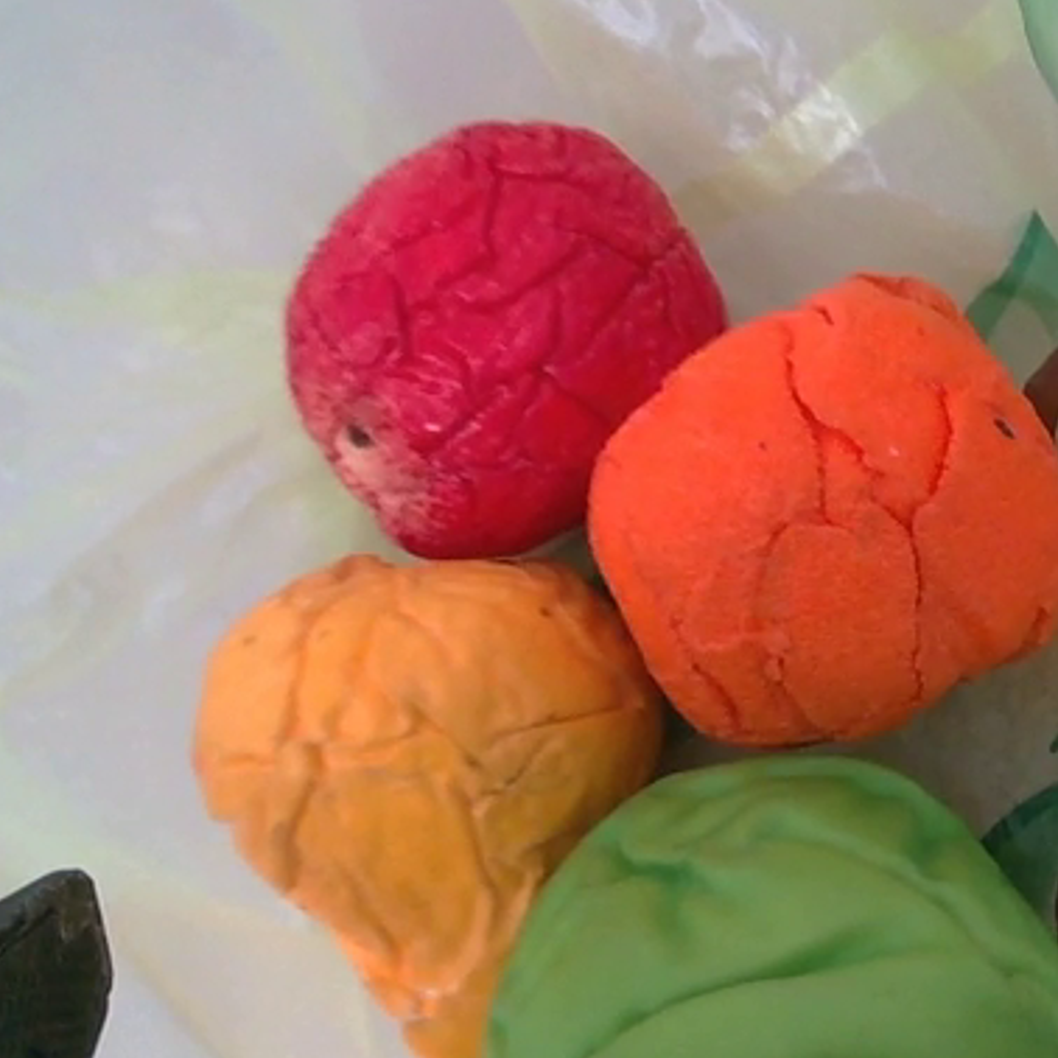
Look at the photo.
If the image were rotated 180 degrees in its own plane, which side of the deep orange fruit located at (835, 502) would the dark red fruit located at (502, 334) be on, left or right?
right

Does a push to the right in the image carry the dark red fruit located at (502, 334) toward or away from the green fruit located at (793, 1025)?
toward

If a radar at the camera scanned the scene, which of the dark red fruit located at (502, 334) or the green fruit located at (793, 1025) would give the shorter echo delay?
the green fruit

If the paler orange fruit located at (418, 757) drifted to the right in the image, would it gain clearance from the deep orange fruit located at (835, 502)?
no

Were the two exactly the same model, which would appear tinier in this gripper's view, the dark red fruit located at (502, 334) or the green fruit located at (793, 1025)?
the dark red fruit

Starting a slow upward pan at the bottom of the picture, which would a viewer see before the other: the deep orange fruit located at (835, 502) or the green fruit located at (793, 1025)?
the green fruit

